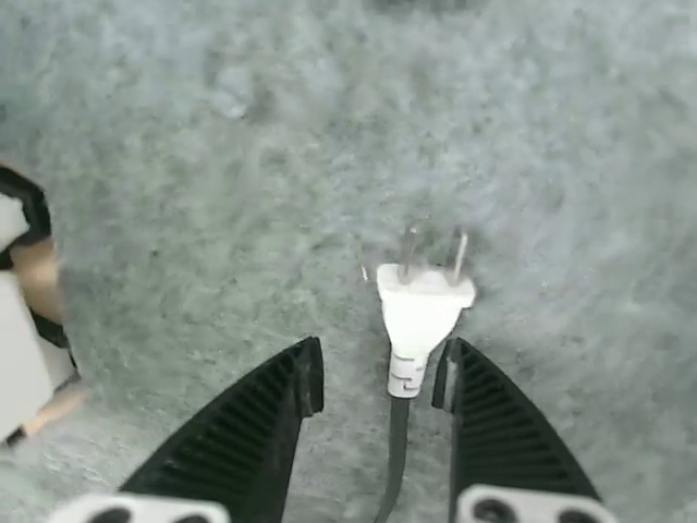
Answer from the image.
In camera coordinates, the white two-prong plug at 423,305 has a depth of 5.6 inches.
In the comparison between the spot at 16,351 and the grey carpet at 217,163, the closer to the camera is the grey carpet at 217,163.
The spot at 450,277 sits 5.6 inches from the camera.
